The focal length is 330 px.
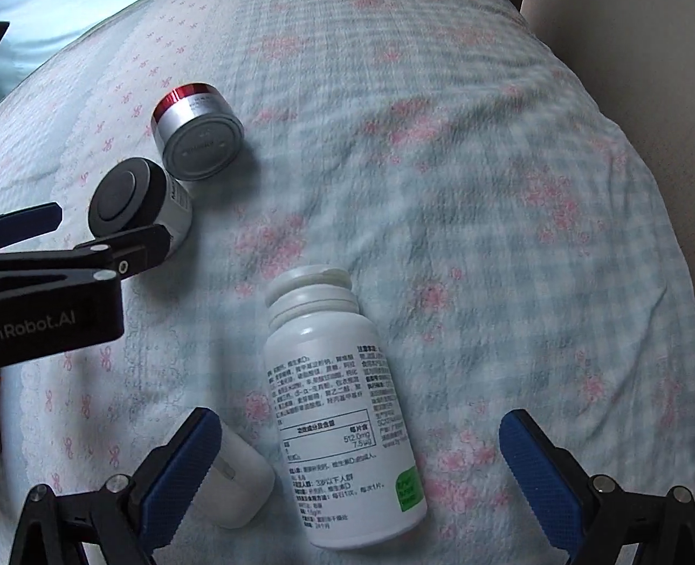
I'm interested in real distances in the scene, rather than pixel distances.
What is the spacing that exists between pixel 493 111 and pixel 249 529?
28.0 cm

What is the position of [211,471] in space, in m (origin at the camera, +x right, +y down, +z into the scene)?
(-0.062, 0.082, 0.121)

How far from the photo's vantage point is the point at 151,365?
158 mm

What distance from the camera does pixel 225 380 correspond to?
0.500 ft

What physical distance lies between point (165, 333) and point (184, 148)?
105mm

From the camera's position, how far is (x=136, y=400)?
15.1cm

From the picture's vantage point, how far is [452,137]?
0.177 m

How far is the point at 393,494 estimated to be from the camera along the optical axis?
0.091 metres

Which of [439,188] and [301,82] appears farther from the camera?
[301,82]

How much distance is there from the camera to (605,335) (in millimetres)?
138

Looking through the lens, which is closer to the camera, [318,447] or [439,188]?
[318,447]

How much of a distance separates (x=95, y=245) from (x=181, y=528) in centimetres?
14.6

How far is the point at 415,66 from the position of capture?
208mm

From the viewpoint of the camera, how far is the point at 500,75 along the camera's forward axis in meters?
0.207

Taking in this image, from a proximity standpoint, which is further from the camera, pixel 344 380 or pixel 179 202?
pixel 179 202

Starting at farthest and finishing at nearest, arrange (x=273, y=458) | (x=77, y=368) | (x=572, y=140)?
(x=572, y=140) → (x=77, y=368) → (x=273, y=458)

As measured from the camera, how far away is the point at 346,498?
8.8cm

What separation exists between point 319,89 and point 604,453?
0.285 meters

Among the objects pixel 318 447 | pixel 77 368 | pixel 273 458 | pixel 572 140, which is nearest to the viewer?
pixel 318 447

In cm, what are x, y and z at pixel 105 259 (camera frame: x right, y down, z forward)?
(-8.1, -1.0, 9.0)

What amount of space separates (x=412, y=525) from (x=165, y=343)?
152mm

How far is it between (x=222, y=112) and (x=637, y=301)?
26.6cm

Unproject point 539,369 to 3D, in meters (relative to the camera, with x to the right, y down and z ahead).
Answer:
(0.093, 0.040, 0.137)
